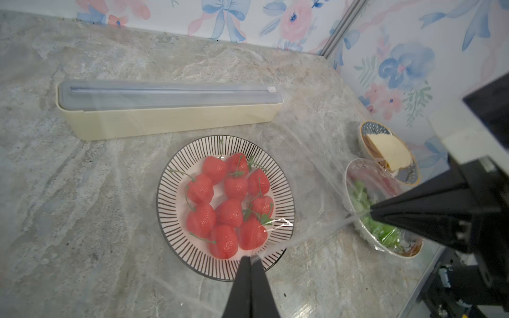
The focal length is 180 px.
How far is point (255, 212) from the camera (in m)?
0.257
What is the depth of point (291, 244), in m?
0.292
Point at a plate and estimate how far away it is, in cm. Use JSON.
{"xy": [189, 248], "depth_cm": 20.7}
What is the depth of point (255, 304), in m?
0.062
